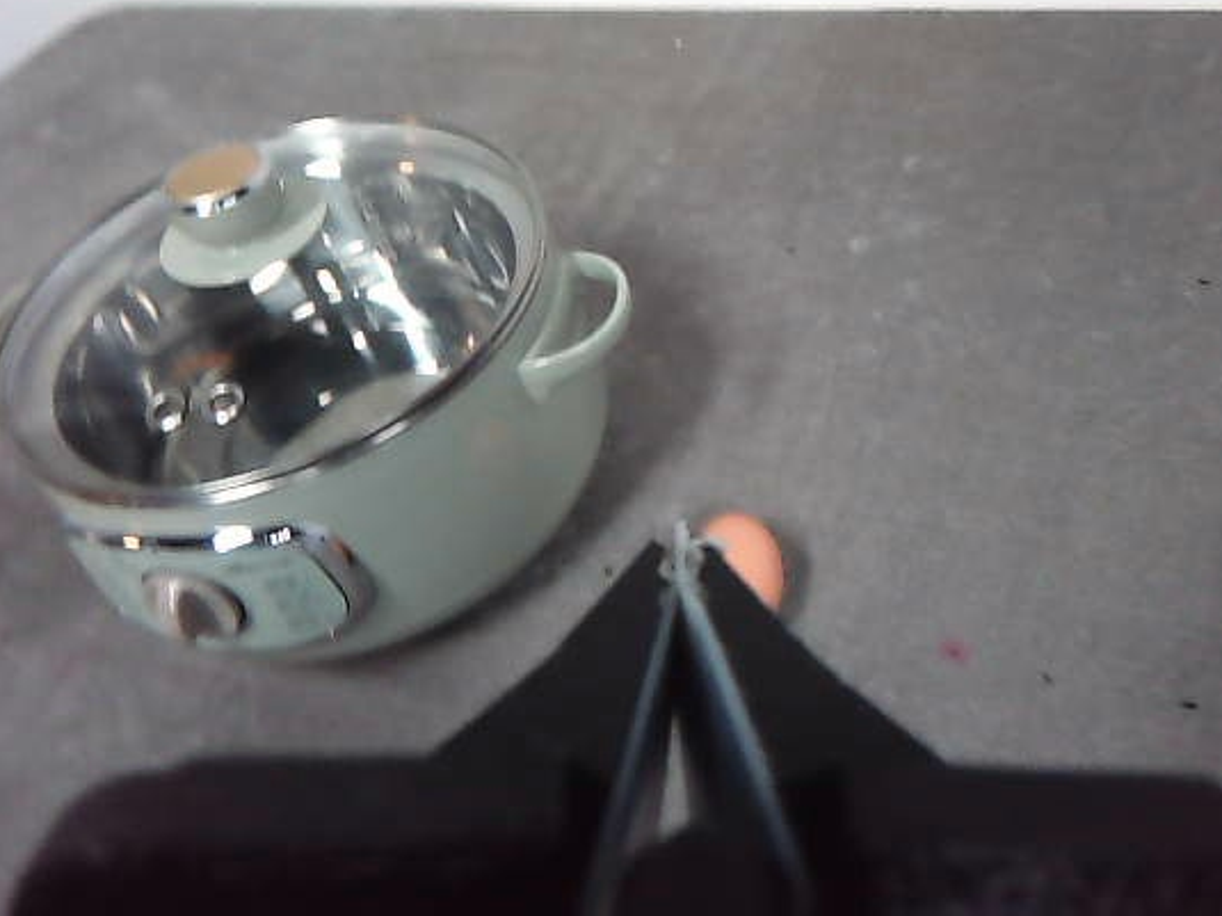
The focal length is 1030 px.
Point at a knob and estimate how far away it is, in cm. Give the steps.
Position in the image: (193, 608)
Opposite edges: (147, 606), (240, 606)
Size in the image = 240 - 147 = 93 px
Actual size ~ 3.4 cm
Distance from the camera = focal length * actual size / size in the image = 1030 * 3.4 / 93 = 37.7 cm
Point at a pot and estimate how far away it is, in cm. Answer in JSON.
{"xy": [298, 396], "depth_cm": 53.1}
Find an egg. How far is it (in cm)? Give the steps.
Position in the image: (750, 549)
Opposite edges: (721, 514), (785, 588)
Size in the image = sqrt((785 - 721)**2 + (588 - 514)**2) = 98 px
Actual size ~ 4.2 cm
Distance from the camera = focal length * actual size / size in the image = 1030 * 4.2 / 98 = 44.1 cm
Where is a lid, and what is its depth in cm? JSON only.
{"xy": [247, 327], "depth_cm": 51.6}
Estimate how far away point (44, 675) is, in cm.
48.5
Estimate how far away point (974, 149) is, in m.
0.647
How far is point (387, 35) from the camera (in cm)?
88.0
